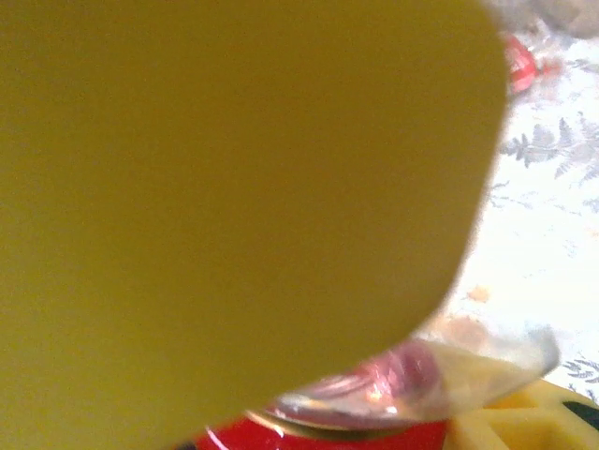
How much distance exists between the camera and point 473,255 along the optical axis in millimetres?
321

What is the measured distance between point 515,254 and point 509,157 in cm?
11.1

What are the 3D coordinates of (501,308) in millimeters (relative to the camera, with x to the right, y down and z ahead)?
(156, 66, 285)

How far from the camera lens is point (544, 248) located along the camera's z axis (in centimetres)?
29.9

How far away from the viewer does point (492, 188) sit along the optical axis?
34.8cm

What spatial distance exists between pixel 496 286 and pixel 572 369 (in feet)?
0.244

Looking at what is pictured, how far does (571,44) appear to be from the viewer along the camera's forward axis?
0.409 m

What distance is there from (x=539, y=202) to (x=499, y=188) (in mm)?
36

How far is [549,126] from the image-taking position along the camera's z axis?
1.187 feet

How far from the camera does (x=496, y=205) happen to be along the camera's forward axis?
0.337m

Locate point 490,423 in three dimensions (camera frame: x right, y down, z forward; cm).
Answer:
(3.0, 3.1, 5.7)

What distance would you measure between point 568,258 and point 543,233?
0.028 meters

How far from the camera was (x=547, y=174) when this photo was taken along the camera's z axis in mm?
334

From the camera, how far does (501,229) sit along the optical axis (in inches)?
12.71

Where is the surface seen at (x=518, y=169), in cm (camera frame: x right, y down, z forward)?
(20.9, -5.3, 34.9)

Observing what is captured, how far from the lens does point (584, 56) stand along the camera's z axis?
39.3cm
